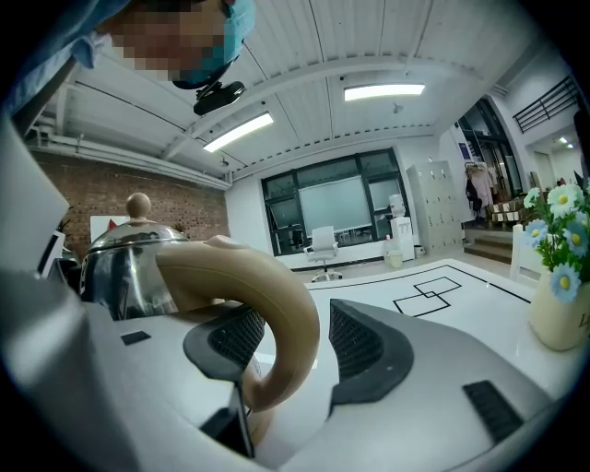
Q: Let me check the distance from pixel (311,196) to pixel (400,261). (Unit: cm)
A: About 237 centimetres apart.
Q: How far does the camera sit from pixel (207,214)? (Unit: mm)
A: I'd estimate 3010 millimetres.
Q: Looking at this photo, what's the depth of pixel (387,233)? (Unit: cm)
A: Roughly 295 centimetres from the viewpoint.
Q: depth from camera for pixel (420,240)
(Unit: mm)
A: Depth: 2381 millimetres.
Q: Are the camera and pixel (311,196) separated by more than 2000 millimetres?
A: yes
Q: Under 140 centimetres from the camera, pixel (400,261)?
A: no
